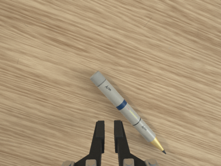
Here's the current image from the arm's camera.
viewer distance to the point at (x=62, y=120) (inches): 6.2
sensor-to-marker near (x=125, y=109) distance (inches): 5.6
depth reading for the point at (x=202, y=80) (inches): 5.8
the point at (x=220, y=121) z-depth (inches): 6.2
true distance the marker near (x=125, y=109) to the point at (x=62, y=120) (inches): 2.8
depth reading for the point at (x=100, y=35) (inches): 5.5
